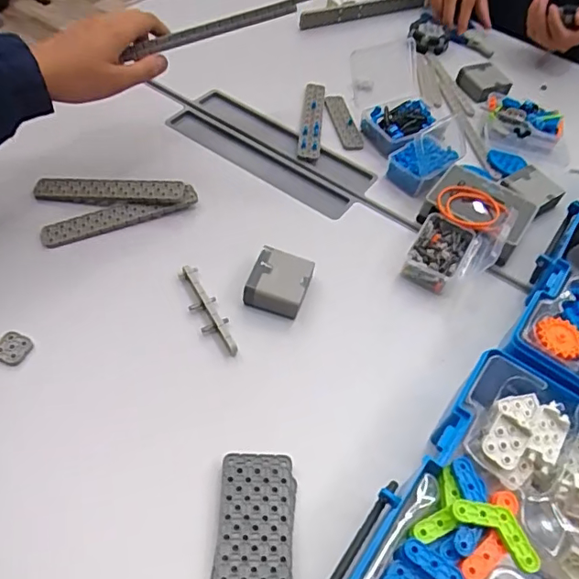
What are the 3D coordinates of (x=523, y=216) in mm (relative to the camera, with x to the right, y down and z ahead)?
(243, -76, 548)

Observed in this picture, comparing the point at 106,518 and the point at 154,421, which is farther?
the point at 154,421

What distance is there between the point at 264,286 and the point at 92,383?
16.2 centimetres

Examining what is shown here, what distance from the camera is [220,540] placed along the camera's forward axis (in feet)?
1.165

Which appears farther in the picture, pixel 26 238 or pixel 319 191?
pixel 319 191

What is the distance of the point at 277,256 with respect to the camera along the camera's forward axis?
1.570 feet

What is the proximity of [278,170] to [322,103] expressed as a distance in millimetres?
127

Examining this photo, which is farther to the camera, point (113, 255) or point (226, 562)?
point (113, 255)

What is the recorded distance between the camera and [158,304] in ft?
1.535

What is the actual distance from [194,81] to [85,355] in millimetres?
555

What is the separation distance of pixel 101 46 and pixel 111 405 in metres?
0.317

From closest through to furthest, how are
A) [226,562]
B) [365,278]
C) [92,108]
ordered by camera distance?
1. [226,562]
2. [365,278]
3. [92,108]

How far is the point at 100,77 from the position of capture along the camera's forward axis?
19.01 inches

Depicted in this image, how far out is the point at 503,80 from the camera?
0.722 meters

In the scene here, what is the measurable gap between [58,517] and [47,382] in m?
0.105

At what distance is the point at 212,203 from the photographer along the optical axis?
1.780ft

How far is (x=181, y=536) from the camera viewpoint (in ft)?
1.194

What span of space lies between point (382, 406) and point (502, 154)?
14.25 inches

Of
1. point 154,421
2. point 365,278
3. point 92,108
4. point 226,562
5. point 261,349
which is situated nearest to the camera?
point 226,562

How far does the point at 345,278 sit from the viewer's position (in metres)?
0.510

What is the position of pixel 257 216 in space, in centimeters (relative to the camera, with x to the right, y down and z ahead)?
(-3.2, -7.3, 53.0)

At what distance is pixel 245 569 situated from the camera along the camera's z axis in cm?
34.4

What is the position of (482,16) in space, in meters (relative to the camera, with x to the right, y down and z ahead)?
(0.291, -0.412, 0.797)
